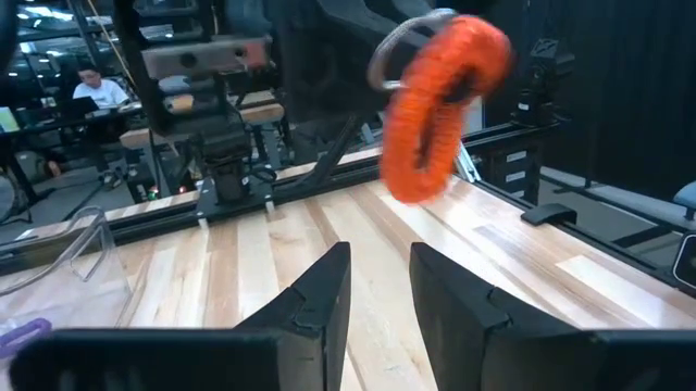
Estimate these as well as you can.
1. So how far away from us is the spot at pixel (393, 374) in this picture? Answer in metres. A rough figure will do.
0.26 metres.
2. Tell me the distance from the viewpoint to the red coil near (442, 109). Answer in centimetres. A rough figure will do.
10 centimetres.
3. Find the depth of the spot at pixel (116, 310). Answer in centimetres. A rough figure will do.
38 centimetres.
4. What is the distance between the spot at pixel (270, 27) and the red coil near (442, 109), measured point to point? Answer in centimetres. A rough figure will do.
8 centimetres.
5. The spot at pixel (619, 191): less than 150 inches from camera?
Yes.
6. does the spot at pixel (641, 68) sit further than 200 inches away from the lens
No.
